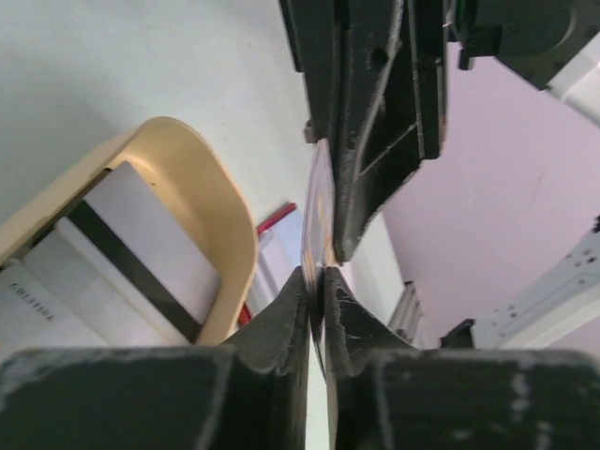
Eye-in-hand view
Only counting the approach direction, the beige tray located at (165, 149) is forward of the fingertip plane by 9 centimetres.
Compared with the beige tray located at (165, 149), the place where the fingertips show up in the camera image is lower.
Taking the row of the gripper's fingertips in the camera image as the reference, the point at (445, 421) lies below it.
